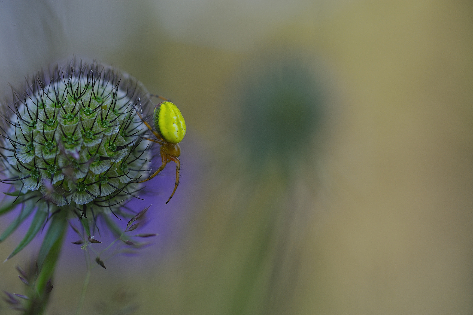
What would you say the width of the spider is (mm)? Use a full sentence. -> The real-world width of the spider is close to 6 mm.
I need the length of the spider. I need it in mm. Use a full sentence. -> The longest side of the spider is approximately 14 mm.
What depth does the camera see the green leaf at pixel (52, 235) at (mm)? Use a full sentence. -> The green leaf at pixel (52, 235) appears at a camera distance of 46 mm.
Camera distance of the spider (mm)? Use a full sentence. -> The image puts the spider at a depth of 51 mm.
